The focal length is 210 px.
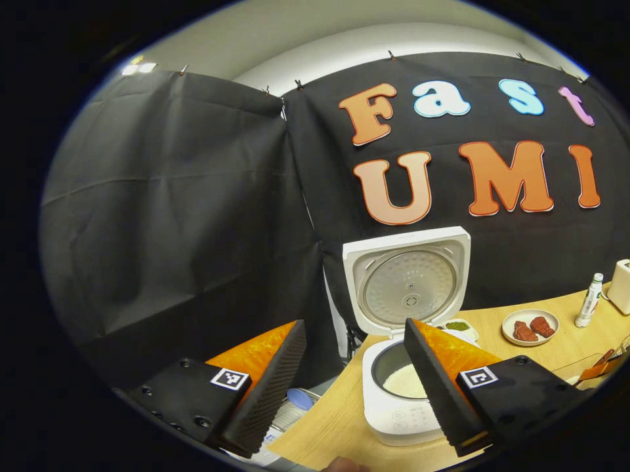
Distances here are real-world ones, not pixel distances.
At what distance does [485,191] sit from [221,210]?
0.906 metres

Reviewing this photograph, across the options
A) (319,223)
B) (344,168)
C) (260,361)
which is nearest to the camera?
(260,361)

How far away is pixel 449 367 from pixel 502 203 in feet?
2.491

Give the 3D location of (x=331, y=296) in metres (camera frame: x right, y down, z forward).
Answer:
(0.086, 0.389, 1.135)

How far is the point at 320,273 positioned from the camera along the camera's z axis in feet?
3.583

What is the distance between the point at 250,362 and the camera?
0.087 m

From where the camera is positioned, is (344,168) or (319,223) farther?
(319,223)

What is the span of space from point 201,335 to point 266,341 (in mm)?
556

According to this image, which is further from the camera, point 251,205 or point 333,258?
point 333,258

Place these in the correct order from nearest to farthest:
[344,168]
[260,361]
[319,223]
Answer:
[260,361] < [344,168] < [319,223]

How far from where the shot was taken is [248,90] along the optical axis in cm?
79.3

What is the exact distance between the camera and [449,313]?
0.350m

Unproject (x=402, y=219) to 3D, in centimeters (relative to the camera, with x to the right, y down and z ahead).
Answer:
(34.0, -7.2, 76.3)

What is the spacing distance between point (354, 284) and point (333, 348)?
3.475 ft

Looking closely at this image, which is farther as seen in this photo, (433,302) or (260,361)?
(433,302)

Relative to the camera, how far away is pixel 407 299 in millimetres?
367

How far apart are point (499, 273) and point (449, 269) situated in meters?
0.504

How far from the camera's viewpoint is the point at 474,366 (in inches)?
2.27

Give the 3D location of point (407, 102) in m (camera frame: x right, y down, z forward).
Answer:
(0.346, -0.631, 0.632)

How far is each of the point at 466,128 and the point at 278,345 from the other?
2.866 feet

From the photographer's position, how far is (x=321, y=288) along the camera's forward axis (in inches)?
42.98

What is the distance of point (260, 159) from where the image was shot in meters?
0.837

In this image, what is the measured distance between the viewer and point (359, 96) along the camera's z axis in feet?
2.442
